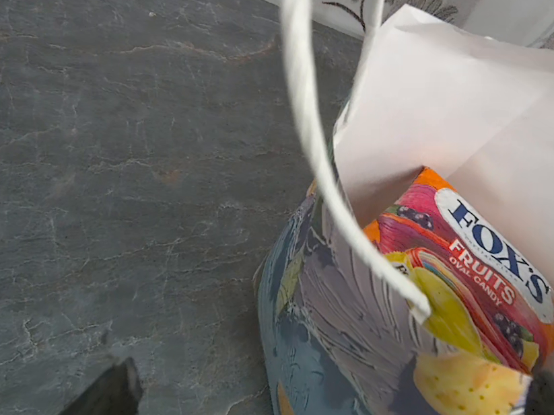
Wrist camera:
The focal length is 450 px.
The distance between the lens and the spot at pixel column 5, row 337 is 12 in.
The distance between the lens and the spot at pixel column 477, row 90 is 9 in.
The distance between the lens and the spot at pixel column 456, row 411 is 6 in.
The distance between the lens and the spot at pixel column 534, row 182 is 11 in.
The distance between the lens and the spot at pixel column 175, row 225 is 15 in.
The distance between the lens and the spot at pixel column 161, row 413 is 13 in.
